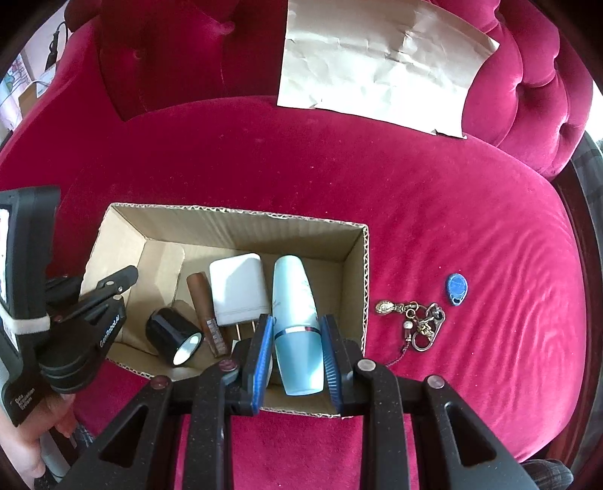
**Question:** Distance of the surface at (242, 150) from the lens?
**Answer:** It's 247 mm away.

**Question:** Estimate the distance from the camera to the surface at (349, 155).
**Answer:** It's 244 mm away.

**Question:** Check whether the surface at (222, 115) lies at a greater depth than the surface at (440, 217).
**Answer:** Yes

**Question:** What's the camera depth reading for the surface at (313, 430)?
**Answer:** Somewhere near 153 mm.

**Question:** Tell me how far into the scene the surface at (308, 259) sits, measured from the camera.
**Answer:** Close to 198 mm.

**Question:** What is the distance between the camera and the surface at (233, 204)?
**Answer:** Roughly 221 mm from the viewpoint.

